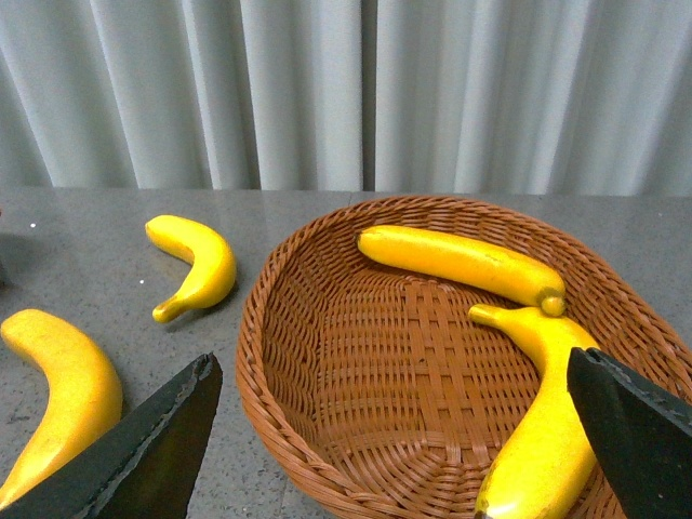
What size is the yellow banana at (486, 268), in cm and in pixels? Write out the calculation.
Physical size ≈ 17.3 cm
Edge pixels: (363, 230), (563, 292)
Apparent size = sqrt((563 - 363)^2 + (292 - 230)^2) = 209 px
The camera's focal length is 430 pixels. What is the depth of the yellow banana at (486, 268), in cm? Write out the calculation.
Distance = focal length * physical size / apparent size = 430 * 17.3 / 209 = 35.6 cm
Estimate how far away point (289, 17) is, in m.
0.55
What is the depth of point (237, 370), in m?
0.22
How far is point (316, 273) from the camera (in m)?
0.36
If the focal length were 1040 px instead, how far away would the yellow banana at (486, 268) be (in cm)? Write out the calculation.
Distance = focal length * physical size / apparent size = 1040 * 17.3 / 209 = 86.1 cm
